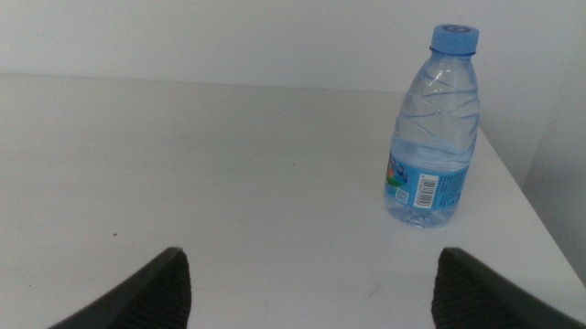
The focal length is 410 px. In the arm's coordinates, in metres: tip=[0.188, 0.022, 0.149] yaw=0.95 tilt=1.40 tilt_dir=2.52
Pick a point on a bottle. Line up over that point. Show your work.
Bottle: at (434, 128)
Where the gripper would land: below the image
Error right in the image ~ 0.102 m
Error up in the image ~ 0.203 m
Image right, in the arm's axes = (cos(yaw), sin(yaw)) = (cos(0.95), sin(0.95)) = (0.582, 0.813)
Image up, in the arm's axes = (-sin(yaw), cos(yaw)) = (-0.813, 0.582)
Move = error right * image right + error up * image up = 0.102 * (0.582, 0.813) + 0.203 * (-0.813, 0.582) = (-0.106, 0.201) m
New position = tip + move = (0.188, 0.022) + (-0.106, 0.201) = (0.082, 0.223) m
Distance to move = sqrt((-0.106)**2 + 0.201**2) = 0.227 m
Lined up already (within 0.02 m)? 0.227 >= 0.02, so no
